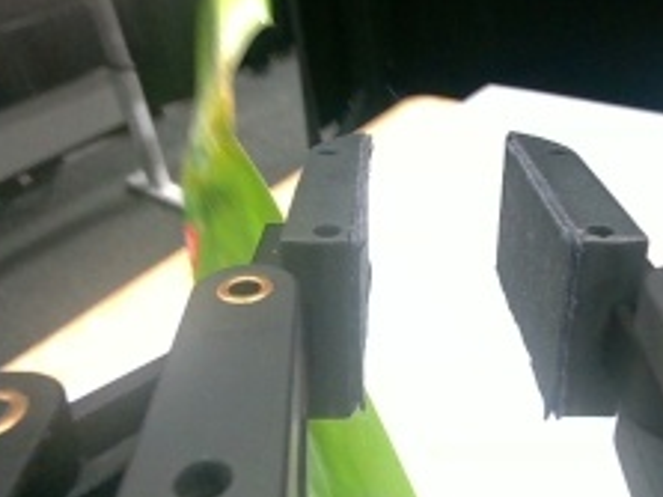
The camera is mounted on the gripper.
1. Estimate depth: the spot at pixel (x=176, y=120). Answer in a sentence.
The depth of the spot at pixel (x=176, y=120) is 2.38 metres.
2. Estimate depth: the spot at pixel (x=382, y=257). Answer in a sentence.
The depth of the spot at pixel (x=382, y=257) is 0.41 metres.
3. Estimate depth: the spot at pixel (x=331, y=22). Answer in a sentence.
The depth of the spot at pixel (x=331, y=22) is 1.44 metres.
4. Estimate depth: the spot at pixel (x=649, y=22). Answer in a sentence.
The depth of the spot at pixel (x=649, y=22) is 1.06 metres.
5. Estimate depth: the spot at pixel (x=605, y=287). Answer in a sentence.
The depth of the spot at pixel (x=605, y=287) is 0.08 metres.
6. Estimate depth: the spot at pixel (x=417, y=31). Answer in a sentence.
The depth of the spot at pixel (x=417, y=31) is 1.42 metres.
